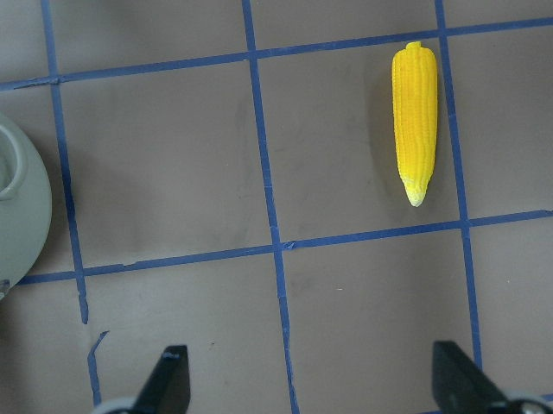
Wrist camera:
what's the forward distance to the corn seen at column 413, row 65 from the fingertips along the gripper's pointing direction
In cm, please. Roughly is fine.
about 31 centimetres
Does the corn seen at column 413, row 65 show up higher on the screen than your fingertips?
yes
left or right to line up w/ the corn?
right
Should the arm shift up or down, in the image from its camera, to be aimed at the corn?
up
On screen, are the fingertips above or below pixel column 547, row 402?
above
